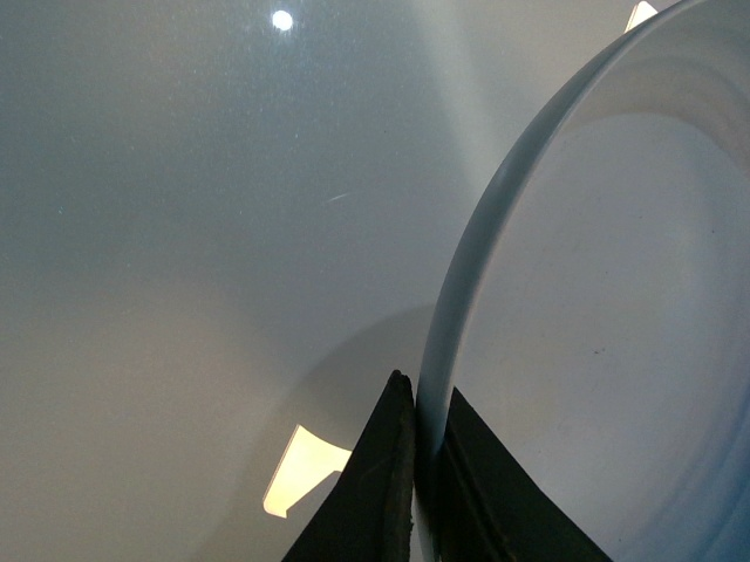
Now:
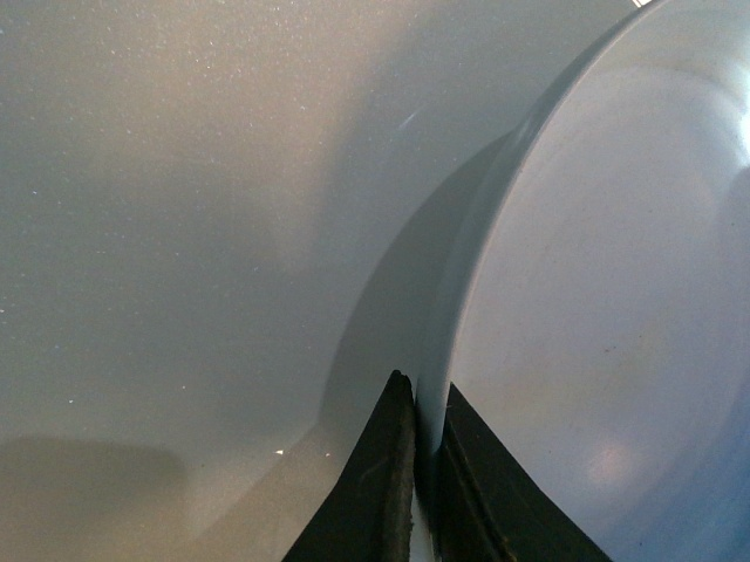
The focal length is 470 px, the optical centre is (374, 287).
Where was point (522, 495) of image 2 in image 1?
on the gripper
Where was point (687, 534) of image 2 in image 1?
out of view
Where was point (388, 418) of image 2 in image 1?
on the gripper
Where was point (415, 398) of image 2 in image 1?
on the gripper
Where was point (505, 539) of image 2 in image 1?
on the gripper
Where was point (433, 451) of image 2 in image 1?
on the gripper
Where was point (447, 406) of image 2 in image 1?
on the gripper
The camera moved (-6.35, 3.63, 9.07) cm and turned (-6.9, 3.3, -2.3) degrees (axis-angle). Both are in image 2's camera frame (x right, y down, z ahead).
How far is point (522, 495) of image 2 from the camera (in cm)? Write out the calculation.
Same point in image 1: it moves with the camera, so can't triangulate
Estimated depth ≈ 6.7 cm
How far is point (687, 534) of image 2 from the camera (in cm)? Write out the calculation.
Same point in image 1: out of view, so can't triangulate
Estimated depth ≈ 15.9 cm
